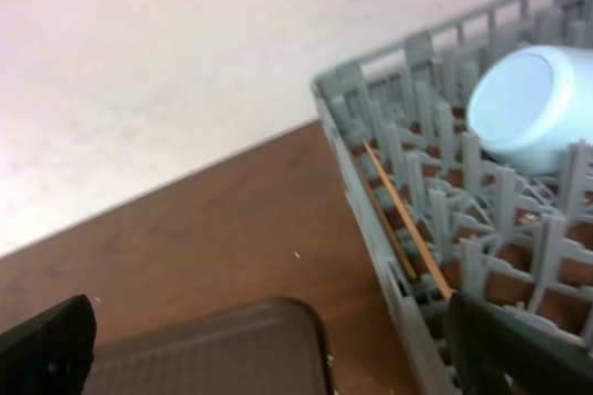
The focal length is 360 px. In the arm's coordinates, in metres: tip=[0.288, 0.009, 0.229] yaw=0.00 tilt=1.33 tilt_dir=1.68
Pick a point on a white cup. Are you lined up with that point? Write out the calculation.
White cup: at (545, 100)
Going straight down, the gripper lands: below the image
Error right in the image ≈ 0.193 m
Error up in the image ≈ 0.222 m
Image right, in the arm's axes = (cos(yaw), sin(yaw)) = (cos(0.00), sin(0.00)) = (1.000, 0.000)
Image up, in the arm's axes = (-sin(yaw), cos(yaw)) = (0.000, 1.000)
Move = error right × image right + error up × image up = 0.193 × (1.000, 0.000) + 0.222 × (0.000, 1.000) = (0.193, 0.222) m
Goal = tip + move = (0.288, 0.009) + (0.193, 0.222) = (0.481, 0.231) m
Distance to move = √(0.193² + 0.222²) = 0.294 m
Lined up (within 0.02 m)? 0.294 ≥ 0.02, so no
